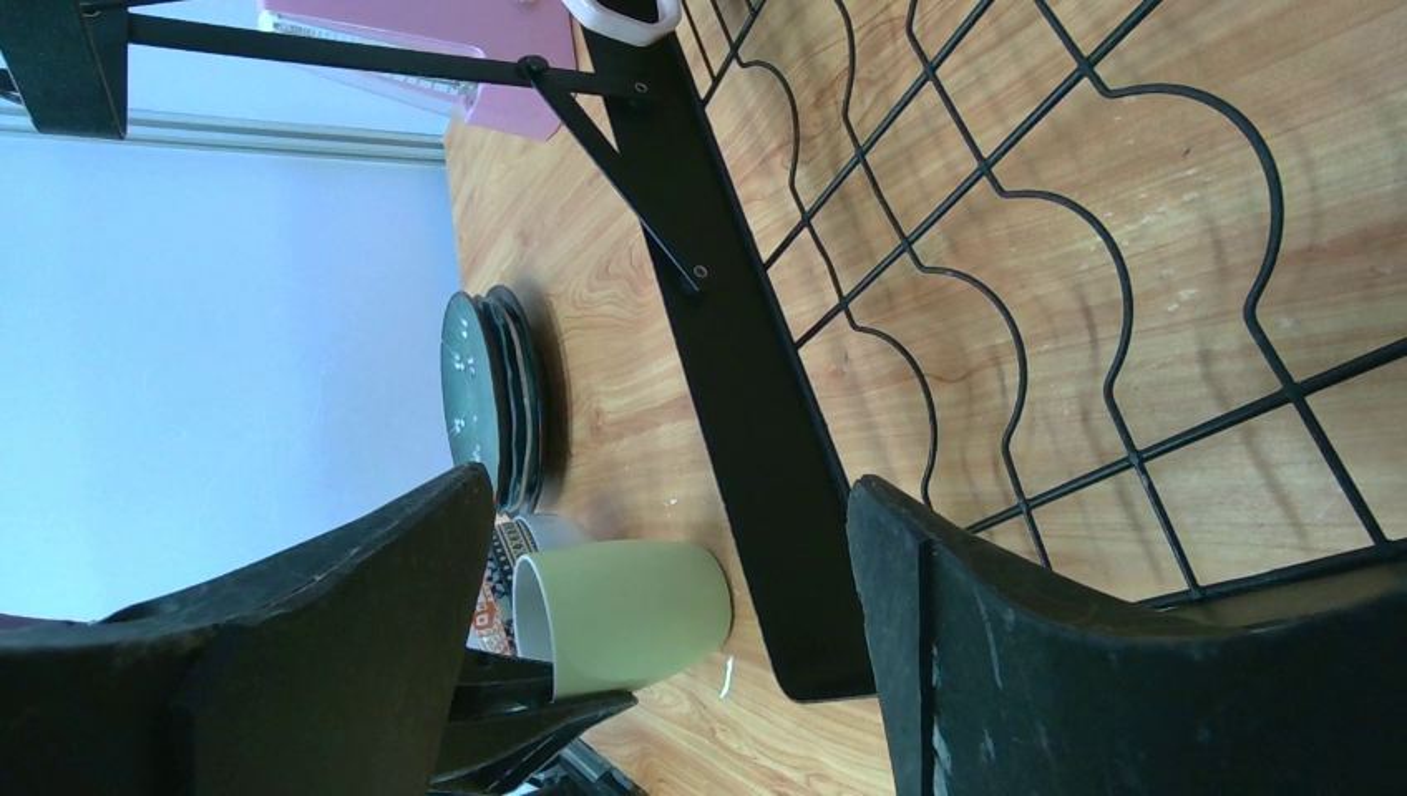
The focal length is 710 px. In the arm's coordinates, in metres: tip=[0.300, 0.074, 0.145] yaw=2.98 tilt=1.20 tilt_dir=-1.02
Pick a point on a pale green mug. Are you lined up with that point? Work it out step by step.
Pale green mug: pixel (623, 604)
Spot straight below the gripper: (1054, 430)
Offset right in the picture ≈ -0.185 m
Offset up in the picture ≈ -0.105 m
Picture right, in the arm's axes = (cos(yaw), sin(yaw)) = (cos(2.98), sin(2.98)) = (-0.987, 0.161)
Picture up, in the arm's axes = (-sin(yaw), cos(yaw)) = (-0.161, -0.987)
Move = offset right · picture right + offset up · picture up = -0.185 · (-0.987, 0.161) + (-0.105) · (-0.161, -0.987) = (0.200, 0.074) m
Goal = tip + move = (0.300, 0.074) + (0.200, 0.074) = (0.500, 0.148) m
Distance to move = √(0.200² + 0.074²) = 0.213 m
Lined up (within 0.02 m)? 0.213 ≥ 0.02, so no
